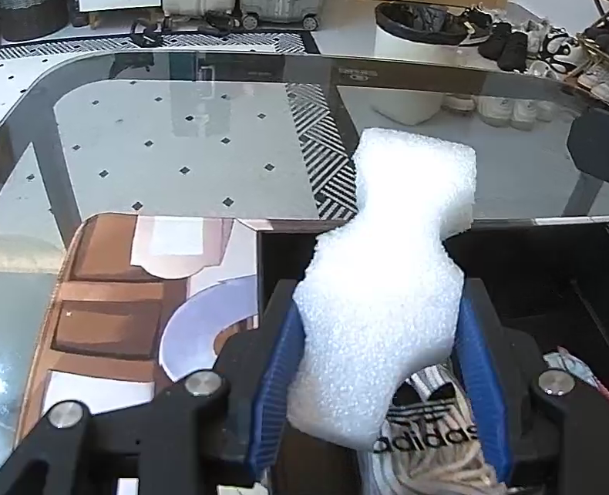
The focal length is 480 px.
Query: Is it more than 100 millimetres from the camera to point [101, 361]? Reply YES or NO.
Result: YES
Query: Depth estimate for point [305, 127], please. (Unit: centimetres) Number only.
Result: 40
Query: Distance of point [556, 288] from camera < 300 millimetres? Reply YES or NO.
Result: YES
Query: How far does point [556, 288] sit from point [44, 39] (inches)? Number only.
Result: 78
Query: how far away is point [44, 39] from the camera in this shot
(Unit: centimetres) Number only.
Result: 158
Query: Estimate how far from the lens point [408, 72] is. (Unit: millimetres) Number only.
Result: 505
